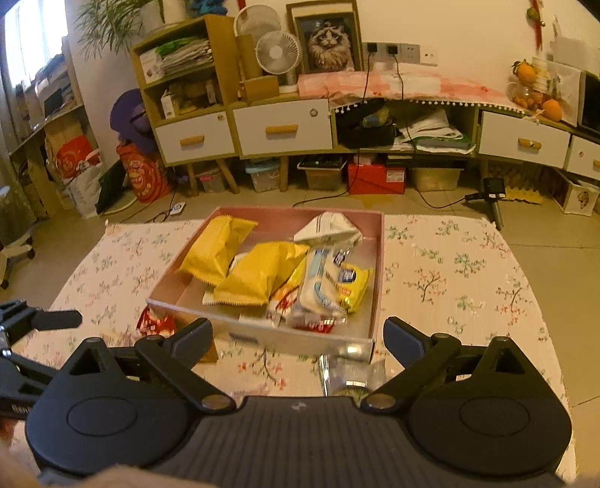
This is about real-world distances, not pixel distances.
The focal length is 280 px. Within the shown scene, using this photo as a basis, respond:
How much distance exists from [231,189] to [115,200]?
855mm

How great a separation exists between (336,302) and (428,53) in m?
1.19

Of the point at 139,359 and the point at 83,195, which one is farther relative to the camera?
the point at 83,195

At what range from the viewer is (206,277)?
305 mm

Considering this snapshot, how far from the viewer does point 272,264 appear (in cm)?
28.9

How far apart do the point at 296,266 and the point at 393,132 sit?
797mm

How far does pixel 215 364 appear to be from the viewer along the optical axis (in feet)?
0.86

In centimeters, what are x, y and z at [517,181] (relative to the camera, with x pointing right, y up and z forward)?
(97.6, 33.1, 92.3)

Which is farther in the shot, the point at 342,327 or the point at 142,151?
the point at 142,151

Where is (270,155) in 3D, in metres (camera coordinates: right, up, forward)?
(-0.105, 0.390, 1.034)

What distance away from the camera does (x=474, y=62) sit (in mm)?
799

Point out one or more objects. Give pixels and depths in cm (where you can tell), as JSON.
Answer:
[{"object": "folded white wrapper", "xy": [328, 226], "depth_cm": 33.1}, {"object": "shallow pink box", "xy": [376, 270]}, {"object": "silvery packet", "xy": [353, 375], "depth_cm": 22.3}, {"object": "small yellow packet", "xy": [353, 281], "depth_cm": 29.2}]

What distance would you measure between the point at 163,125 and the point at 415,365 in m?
1.25

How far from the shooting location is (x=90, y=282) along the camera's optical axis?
15.83 inches

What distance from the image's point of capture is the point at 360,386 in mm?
217

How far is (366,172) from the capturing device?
1012 mm

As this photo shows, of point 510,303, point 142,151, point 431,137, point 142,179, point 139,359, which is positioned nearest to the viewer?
point 139,359

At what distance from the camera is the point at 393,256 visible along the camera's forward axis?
350 mm
